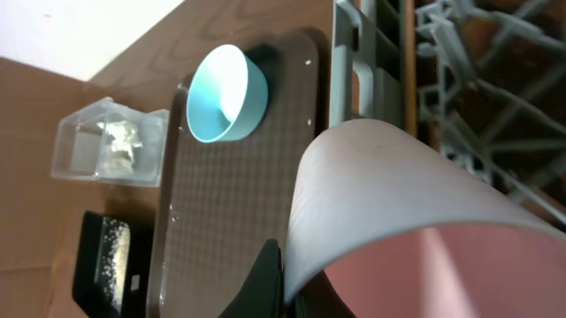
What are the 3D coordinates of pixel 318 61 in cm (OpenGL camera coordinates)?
(4.1, 10.2, -30.4)

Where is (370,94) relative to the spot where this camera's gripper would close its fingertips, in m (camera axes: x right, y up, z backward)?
(0.061, 0.078, -0.101)

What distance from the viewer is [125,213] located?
1.929 feet

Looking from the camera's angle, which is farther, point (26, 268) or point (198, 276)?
point (26, 268)

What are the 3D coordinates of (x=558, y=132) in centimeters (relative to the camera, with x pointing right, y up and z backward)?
(16.4, 1.5, -16.8)

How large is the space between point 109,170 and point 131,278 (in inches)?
8.71

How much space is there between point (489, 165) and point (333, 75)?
11.7 cm

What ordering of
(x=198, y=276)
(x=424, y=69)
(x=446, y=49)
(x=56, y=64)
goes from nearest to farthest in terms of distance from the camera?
1. (x=446, y=49)
2. (x=424, y=69)
3. (x=198, y=276)
4. (x=56, y=64)

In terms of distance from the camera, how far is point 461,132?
19.8 centimetres

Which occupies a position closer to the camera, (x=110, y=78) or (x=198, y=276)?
(x=198, y=276)

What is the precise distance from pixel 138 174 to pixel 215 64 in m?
0.289

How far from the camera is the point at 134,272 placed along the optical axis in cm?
46.7

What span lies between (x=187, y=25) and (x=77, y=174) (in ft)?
1.182

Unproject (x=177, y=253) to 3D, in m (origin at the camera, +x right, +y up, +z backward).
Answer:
(-0.156, -0.145, -0.433)

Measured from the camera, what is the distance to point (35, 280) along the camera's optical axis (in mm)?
838

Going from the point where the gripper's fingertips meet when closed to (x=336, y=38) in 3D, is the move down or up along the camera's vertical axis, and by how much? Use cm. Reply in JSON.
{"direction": "up", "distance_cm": 10.8}

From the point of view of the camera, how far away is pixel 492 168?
0.183 meters

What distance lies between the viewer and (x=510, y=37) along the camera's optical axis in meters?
0.193

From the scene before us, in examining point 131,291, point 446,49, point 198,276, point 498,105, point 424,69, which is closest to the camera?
point 446,49

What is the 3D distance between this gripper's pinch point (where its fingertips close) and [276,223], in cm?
22.0

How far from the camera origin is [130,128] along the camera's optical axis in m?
0.551

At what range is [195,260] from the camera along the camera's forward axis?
15.80 inches

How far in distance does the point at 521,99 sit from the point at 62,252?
108.3 cm

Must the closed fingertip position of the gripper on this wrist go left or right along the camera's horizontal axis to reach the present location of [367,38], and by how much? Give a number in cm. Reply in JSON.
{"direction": "right", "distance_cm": 5.9}

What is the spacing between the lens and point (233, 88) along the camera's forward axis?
0.393 meters

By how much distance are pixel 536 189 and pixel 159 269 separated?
47.5 cm

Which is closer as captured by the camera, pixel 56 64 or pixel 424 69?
pixel 424 69
